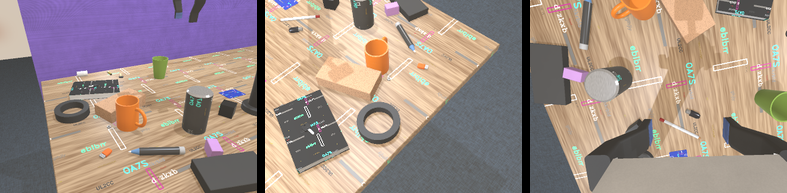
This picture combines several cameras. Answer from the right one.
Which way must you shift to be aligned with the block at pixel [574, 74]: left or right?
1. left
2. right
1. left
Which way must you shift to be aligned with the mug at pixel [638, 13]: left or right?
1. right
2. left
2. left
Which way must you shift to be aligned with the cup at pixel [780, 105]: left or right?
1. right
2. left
1. right
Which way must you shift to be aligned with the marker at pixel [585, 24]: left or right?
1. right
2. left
2. left
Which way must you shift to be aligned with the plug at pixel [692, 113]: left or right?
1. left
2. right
2. right
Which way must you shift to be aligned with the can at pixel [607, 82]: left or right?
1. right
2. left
2. left
